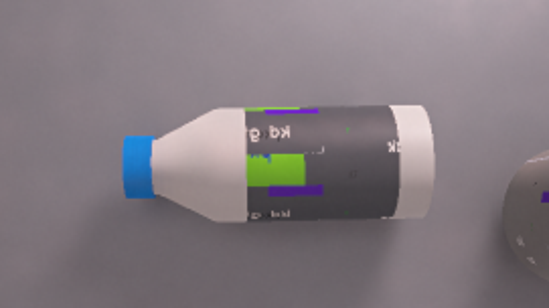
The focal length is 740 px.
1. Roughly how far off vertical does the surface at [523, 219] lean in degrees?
0 deg
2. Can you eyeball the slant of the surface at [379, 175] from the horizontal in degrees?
17 deg
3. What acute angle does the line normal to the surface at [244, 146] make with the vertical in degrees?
14 deg
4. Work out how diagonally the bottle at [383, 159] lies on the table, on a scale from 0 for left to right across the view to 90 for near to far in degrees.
1 deg
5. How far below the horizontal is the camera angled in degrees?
84 deg
